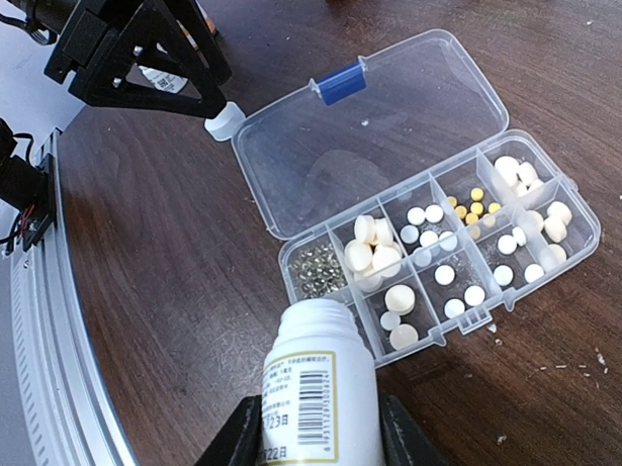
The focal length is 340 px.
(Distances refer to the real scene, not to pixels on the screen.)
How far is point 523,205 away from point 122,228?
0.878ft

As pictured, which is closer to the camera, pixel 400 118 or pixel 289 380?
pixel 289 380

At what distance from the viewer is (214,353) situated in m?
0.163

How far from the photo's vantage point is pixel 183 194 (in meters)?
0.230

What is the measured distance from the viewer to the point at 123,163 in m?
0.294

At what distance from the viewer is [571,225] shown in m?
0.114

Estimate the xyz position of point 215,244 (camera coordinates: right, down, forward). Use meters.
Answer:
(-0.056, 0.007, 0.195)

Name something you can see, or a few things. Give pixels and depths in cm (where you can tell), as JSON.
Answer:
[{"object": "clear box", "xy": [552, 257]}, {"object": "table", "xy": [168, 272], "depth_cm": 20.2}, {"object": "white bottle", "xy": [321, 389], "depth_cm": 7.5}]

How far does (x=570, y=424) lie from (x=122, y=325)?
24.8cm

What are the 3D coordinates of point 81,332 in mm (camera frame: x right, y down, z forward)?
(-177, 77, 216)

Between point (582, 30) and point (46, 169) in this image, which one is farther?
point (46, 169)

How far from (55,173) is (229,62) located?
310 mm

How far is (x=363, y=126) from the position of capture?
191 millimetres

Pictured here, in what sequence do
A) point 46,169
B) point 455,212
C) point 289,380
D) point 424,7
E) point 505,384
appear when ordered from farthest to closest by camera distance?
point 46,169, point 424,7, point 455,212, point 505,384, point 289,380

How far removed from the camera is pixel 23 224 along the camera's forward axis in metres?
0.337

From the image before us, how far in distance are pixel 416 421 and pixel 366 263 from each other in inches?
2.67

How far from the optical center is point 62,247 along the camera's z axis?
28.4 cm

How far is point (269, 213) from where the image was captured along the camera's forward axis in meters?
0.174
